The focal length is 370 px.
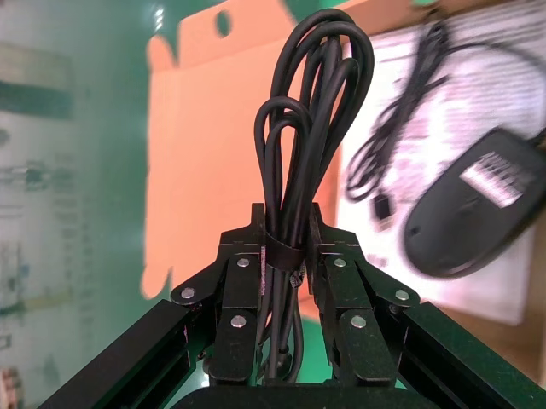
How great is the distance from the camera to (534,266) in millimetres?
232

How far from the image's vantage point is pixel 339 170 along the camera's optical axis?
326mm

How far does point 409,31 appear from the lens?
0.285 m

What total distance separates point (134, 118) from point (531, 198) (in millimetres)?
534

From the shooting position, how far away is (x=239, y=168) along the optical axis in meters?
0.403

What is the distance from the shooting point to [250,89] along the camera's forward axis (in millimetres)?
390

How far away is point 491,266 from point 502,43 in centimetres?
14.5

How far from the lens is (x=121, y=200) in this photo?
62.6cm

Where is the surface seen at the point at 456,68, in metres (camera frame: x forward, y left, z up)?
(0.261, -0.128, 0.095)

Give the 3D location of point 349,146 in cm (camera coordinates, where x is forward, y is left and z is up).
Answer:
(32.0, -6.5, 5.0)

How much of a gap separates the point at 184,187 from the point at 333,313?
1.307ft

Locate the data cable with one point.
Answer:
(311,129)

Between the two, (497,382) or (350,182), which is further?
(350,182)

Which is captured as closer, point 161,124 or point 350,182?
point 350,182

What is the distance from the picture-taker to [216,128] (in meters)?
0.430

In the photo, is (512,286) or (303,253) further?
(512,286)

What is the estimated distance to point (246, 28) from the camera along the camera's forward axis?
392mm

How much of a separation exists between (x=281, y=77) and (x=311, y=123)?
0.82 inches
